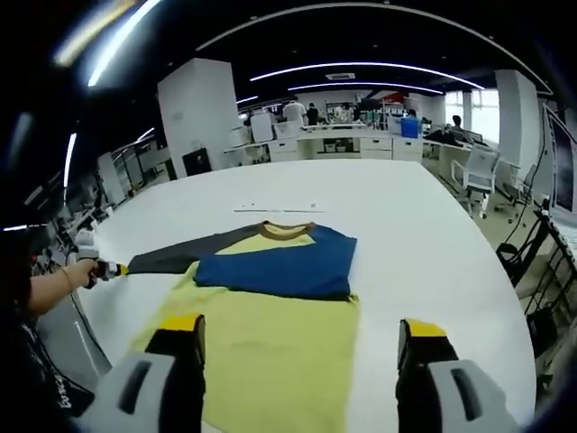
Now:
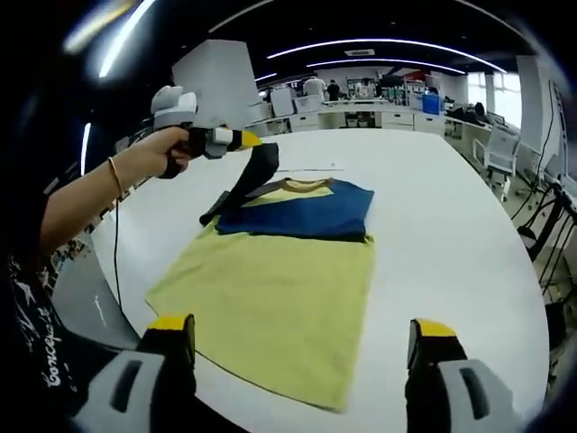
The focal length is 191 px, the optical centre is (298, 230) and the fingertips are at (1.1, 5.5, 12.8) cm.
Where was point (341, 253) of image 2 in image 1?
[324, 315]
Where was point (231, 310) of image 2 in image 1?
[217, 374]
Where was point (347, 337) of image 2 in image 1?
[336, 401]
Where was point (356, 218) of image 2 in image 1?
[340, 275]
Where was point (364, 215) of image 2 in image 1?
[348, 269]
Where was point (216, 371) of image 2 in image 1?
[208, 427]
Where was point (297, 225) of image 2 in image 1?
[277, 282]
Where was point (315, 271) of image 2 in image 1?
[299, 336]
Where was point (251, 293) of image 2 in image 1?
[236, 357]
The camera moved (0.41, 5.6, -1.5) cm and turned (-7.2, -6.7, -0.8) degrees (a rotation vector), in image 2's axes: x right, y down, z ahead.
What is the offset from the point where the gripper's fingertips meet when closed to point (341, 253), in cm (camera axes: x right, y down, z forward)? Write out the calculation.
Same point in image 1: (324, 315)
Lens distortion: too large to triangulate
Depth ≈ 27.3 cm
Right of the camera ≈ 6.3 cm
Down from the camera ≈ 3.4 cm
Offset = (right, down, depth) - fingertips = (6.3, 3.4, 27.3) - (1.1, 5.5, 12.8) = (5.2, -2.1, 14.5) cm
Between the fingers? no
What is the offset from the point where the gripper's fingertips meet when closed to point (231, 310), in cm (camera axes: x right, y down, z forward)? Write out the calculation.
Same point in image 1: (217, 374)
Lens distortion: too large to triangulate
Depth ≈ 23.2 cm
Right of the camera ≈ -9.1 cm
Down from the camera ≈ 10.9 cm
Offset = (right, down, depth) - fingertips = (-9.1, 10.9, 23.2) - (1.1, 5.5, 12.8) = (-10.2, 5.4, 10.4) cm
Between the fingers? no
